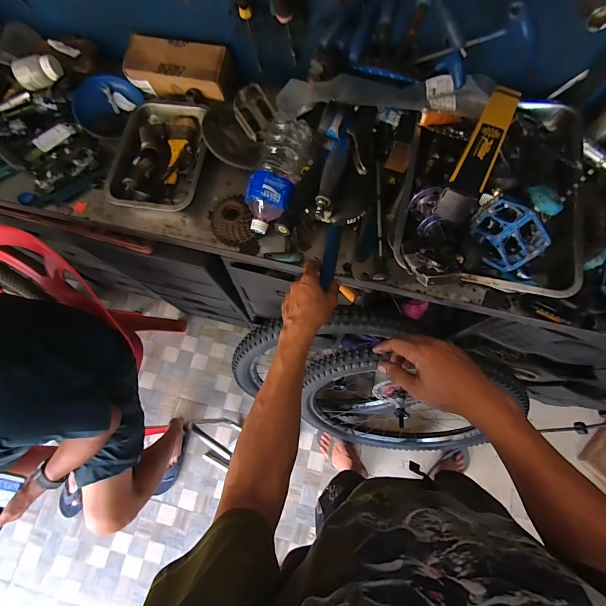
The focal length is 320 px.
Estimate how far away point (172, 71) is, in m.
0.658
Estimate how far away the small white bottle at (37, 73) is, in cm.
66.3
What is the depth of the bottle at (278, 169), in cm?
60.8
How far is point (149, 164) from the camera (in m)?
0.655
